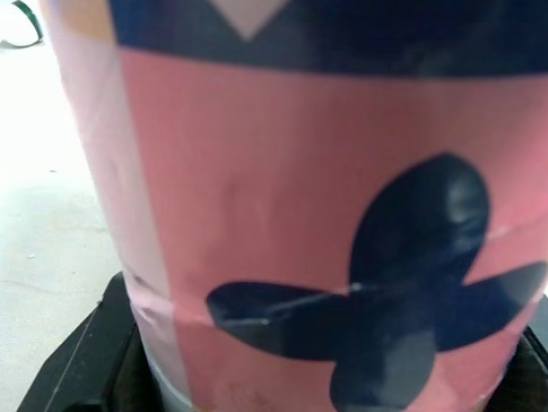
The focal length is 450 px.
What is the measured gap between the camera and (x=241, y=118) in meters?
0.041

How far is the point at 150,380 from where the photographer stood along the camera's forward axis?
0.215ft

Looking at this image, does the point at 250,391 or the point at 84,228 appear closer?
the point at 250,391

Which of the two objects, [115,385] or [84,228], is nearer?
[115,385]

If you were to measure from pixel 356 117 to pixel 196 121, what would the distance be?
1.5 centimetres

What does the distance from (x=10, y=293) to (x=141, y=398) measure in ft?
0.299

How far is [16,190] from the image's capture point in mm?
177

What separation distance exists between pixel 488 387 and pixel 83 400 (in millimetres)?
56

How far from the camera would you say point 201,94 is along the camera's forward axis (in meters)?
0.041

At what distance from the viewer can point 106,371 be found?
2.33 inches

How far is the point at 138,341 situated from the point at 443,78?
2.08 inches

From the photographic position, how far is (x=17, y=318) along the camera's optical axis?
0.125 meters

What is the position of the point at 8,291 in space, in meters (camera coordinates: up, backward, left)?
(-0.026, -0.133, 0.080)

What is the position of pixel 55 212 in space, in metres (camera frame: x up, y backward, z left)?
(-0.002, -0.165, 0.081)

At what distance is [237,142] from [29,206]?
0.506 ft

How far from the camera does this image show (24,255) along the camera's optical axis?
0.146 m

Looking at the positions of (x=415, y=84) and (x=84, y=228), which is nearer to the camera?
(x=415, y=84)

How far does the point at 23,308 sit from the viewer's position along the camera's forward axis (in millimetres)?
128

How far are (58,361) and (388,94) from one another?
0.185 ft

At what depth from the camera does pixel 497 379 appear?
63 millimetres

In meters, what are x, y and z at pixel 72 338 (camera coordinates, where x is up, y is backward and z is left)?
(-0.020, -0.066, 0.030)
